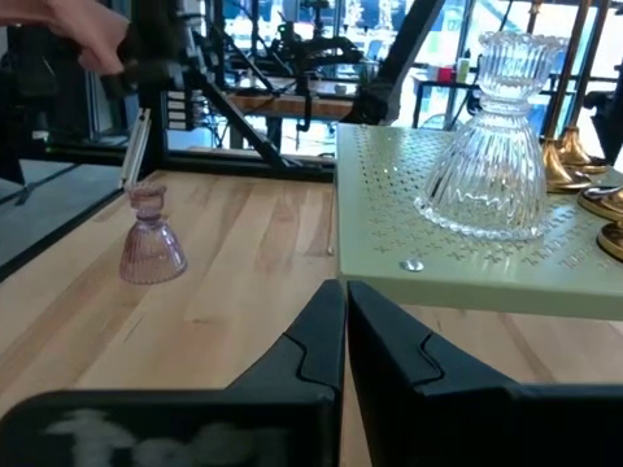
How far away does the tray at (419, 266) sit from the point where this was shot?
approx. 17 centimetres

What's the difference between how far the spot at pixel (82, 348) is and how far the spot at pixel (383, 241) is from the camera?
approx. 15 centimetres

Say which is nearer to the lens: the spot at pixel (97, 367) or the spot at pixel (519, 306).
the spot at pixel (519, 306)

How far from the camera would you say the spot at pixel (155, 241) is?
approx. 44 centimetres

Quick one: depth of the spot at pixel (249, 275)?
approx. 46 centimetres

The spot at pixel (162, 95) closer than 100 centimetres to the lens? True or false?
true

